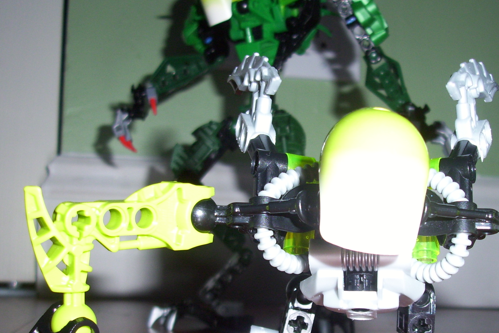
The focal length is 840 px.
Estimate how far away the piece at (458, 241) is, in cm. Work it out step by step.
Edges: (450, 177), (430, 283)
Actual size: about 3.1 cm
Size in the image = sqrt((450 - 430)^2 + (283 - 177)^2) = 108 px
Distance from the camera = focal length * actual size / size in the image = 840 * 3.1 / 108 = 24.1 cm
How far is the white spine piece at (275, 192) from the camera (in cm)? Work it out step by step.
Edges: (288, 169), (291, 273)
Actual size: about 3.0 cm
Size in the image = sqrt((291 - 288)^2 + (273 - 169)^2) = 104 px
Distance from the camera = focal length * actual size / size in the image = 840 * 3.0 / 104 = 24.2 cm
